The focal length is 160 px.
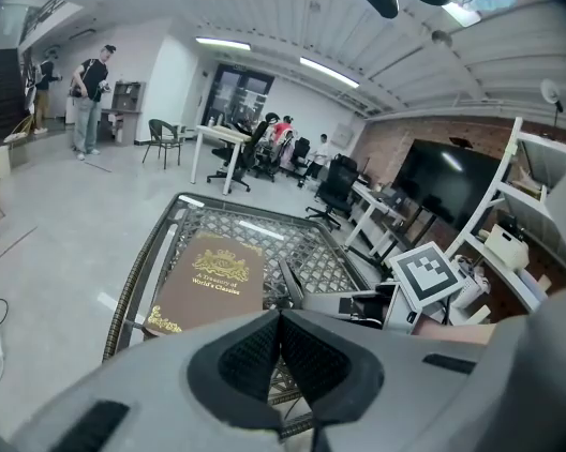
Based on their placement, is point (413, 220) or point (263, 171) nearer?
point (413, 220)

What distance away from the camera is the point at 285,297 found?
326mm

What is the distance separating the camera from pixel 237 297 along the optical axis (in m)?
0.23

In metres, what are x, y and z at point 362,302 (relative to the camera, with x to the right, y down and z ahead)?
(0.092, 0.087, 0.163)

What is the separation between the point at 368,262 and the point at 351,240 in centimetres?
39.1

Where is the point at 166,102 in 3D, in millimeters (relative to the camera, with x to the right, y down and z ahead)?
(-2570, -2817, 2615)

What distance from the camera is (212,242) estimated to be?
306 mm

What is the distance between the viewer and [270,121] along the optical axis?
2.14 m

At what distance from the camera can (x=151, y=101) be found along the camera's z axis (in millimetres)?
2225

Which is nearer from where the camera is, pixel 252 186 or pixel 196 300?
pixel 196 300

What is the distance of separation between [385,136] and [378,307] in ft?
14.20

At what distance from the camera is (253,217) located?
0.57m

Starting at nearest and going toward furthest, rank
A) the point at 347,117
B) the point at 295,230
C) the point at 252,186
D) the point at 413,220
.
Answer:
the point at 295,230 < the point at 413,220 < the point at 252,186 < the point at 347,117

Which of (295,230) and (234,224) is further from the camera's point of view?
(295,230)

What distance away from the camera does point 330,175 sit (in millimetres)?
2507

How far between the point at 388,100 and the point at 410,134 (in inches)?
42.19

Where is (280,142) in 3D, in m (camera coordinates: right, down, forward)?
(-0.047, -1.720, 3.135)

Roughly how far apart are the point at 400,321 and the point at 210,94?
6.20 meters

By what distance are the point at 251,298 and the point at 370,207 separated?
211.6 cm

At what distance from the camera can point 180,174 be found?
211.1 centimetres

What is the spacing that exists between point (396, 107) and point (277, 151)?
9.525 feet

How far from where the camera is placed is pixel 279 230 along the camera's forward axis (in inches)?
22.29

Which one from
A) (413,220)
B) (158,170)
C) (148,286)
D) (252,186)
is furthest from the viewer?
(252,186)
